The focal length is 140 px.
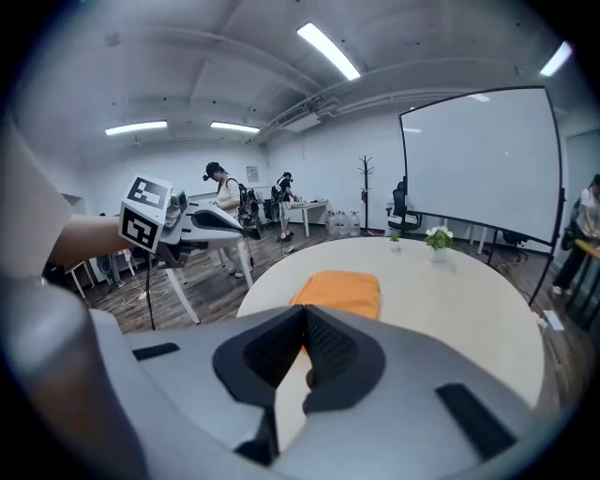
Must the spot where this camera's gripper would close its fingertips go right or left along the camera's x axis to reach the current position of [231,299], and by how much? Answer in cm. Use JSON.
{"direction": "left", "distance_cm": 86.5}

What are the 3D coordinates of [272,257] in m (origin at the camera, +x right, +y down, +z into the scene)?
(-0.600, 0.369, 2.518)

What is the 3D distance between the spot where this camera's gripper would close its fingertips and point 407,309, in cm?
35.8

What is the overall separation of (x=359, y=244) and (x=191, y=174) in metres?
4.688

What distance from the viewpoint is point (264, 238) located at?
3.637 m

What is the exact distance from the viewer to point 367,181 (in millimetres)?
2896

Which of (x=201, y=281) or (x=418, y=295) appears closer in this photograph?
(x=418, y=295)

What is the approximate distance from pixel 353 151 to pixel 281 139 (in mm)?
2712

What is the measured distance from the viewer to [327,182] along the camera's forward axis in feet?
11.830

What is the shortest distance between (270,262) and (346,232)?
1.948m

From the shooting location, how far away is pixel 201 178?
342.8cm

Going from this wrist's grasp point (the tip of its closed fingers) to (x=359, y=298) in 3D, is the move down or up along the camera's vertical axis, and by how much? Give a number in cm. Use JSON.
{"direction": "down", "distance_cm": 8.8}

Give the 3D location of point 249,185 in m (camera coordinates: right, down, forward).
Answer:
(-1.972, -1.850, 4.666)

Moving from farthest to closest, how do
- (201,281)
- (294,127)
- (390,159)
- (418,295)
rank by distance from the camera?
1. (294,127)
2. (390,159)
3. (201,281)
4. (418,295)

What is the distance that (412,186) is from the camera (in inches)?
40.14

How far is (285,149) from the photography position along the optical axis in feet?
13.953

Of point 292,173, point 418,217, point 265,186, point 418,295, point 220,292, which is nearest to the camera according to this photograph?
point 418,295

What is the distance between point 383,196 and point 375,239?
8.169 feet

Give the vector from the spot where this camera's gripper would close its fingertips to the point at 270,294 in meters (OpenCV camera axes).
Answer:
(-0.105, 0.132, 0.320)

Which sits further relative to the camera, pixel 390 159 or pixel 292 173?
pixel 292 173

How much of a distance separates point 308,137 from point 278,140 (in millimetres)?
1375

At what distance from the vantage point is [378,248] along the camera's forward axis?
675 millimetres

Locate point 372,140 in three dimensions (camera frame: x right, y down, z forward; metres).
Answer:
(1.464, -2.113, 2.550)

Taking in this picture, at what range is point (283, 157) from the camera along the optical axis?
14.422 feet

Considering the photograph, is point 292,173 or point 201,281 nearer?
point 201,281

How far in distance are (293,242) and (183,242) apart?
3002mm

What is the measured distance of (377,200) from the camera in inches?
113.27
